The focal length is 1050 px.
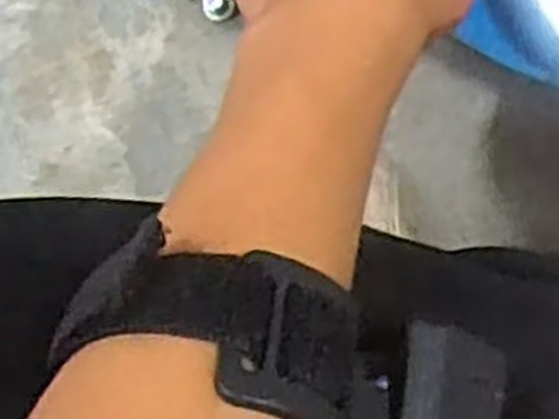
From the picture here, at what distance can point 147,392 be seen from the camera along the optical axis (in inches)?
8.02

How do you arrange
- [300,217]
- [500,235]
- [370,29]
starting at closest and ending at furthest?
[300,217] < [370,29] < [500,235]

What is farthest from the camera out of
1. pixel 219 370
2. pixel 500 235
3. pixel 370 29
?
pixel 500 235

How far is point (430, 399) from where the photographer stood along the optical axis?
0.801 ft

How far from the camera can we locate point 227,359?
0.684ft

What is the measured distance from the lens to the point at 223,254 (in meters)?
0.222

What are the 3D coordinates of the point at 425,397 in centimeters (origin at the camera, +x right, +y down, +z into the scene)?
(3.4, 4.3, 24.4)

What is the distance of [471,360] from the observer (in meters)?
0.252

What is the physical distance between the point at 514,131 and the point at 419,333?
20.7cm

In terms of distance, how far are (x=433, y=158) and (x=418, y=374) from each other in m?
0.202

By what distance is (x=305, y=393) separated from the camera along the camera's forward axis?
0.211 m

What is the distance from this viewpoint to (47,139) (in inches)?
17.92

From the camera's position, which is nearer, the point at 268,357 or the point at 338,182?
the point at 268,357

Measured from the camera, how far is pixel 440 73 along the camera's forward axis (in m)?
0.438

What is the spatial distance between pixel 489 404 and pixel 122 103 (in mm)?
249

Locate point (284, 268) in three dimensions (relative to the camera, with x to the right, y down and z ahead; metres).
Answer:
(0.001, 0.012, 0.223)

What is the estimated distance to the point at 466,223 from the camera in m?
0.432

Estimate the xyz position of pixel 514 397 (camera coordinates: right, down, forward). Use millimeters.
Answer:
(62, 49, 277)

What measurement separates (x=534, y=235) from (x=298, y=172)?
0.217 meters

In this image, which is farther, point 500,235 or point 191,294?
point 500,235

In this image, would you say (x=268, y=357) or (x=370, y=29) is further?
(x=370, y=29)

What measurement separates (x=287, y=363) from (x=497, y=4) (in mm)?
259

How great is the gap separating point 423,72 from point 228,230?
0.233 metres
